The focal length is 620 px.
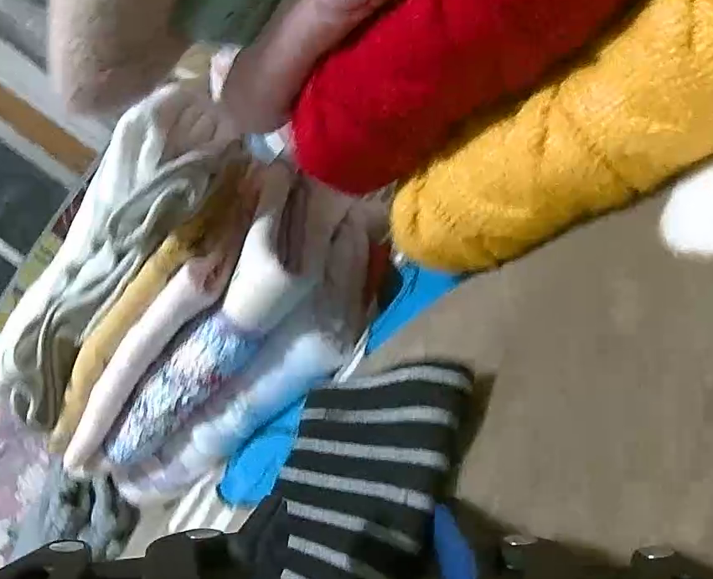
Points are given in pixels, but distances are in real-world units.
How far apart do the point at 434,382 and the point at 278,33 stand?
4.71 inches

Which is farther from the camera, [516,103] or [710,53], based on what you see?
[516,103]

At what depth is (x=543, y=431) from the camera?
136mm

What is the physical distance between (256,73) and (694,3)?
0.139 meters

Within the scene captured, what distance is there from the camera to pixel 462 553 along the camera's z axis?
95 mm

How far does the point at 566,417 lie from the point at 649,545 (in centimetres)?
4.3

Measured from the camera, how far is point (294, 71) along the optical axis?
19.6 centimetres

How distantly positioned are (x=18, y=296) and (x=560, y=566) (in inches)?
70.49

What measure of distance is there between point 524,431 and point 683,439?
45 mm

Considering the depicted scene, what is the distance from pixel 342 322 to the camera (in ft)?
0.909

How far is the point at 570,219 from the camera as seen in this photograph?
0.182 m

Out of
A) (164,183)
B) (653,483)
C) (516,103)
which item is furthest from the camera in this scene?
(164,183)

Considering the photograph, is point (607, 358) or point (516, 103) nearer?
point (607, 358)

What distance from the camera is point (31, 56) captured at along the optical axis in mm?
1549

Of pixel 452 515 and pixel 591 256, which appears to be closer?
pixel 452 515

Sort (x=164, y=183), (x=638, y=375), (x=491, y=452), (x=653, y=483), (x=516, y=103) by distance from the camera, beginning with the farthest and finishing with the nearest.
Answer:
(x=164, y=183), (x=516, y=103), (x=491, y=452), (x=638, y=375), (x=653, y=483)

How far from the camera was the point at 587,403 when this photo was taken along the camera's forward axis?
0.130 meters

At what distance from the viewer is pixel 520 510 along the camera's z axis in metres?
0.125

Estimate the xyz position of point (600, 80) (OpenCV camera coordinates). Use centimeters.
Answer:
(6.3, -5.6, 15.0)

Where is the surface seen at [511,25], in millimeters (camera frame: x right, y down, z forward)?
(40, -70, 149)

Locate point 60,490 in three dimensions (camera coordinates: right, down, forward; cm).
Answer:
(-22.6, 14.7, 41.8)

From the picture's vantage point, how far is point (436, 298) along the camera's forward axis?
0.228 meters

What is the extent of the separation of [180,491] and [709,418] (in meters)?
0.301
